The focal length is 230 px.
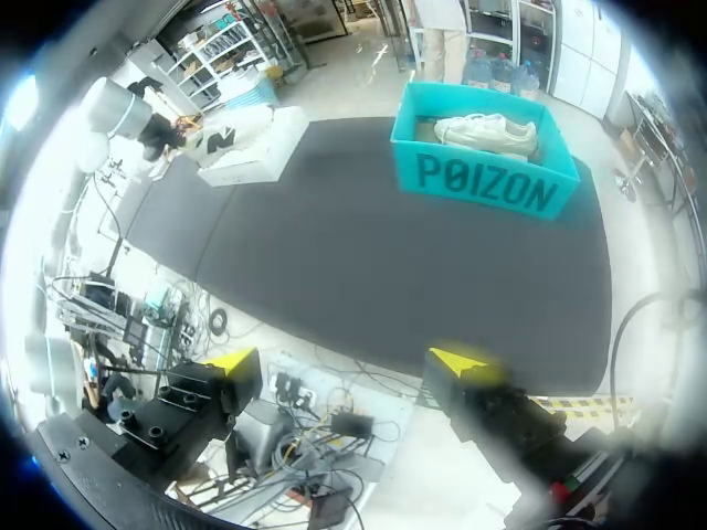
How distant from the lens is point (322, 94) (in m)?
2.195

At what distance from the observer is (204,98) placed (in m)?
3.345

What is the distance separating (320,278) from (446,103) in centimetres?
59.1

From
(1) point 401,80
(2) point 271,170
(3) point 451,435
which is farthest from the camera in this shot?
(1) point 401,80

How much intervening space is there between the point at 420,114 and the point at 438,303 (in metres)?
0.551

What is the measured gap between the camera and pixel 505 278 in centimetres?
39.5

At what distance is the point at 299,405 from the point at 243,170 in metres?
1.086

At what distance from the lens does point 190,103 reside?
311.6cm

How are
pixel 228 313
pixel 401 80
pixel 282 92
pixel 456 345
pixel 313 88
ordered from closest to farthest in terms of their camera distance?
1. pixel 456 345
2. pixel 228 313
3. pixel 401 80
4. pixel 313 88
5. pixel 282 92

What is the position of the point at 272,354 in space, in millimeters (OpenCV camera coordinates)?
(-416, 489, 1203)

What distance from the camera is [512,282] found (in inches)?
15.28

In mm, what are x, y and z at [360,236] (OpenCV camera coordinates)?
(32, -70, 524)

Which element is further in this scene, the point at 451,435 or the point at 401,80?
the point at 401,80

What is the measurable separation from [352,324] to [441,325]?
177 mm

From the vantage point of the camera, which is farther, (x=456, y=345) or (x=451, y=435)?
(x=451, y=435)

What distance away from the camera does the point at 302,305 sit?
0.513 metres

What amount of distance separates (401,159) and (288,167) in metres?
0.403

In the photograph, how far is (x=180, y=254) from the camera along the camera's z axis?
0.742 metres

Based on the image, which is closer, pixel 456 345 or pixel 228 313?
pixel 456 345

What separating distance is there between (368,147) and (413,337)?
0.527 meters

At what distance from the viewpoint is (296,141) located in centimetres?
71.3

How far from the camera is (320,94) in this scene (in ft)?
7.230

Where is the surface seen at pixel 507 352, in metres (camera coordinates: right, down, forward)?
(0.310, 0.163, 0.349)
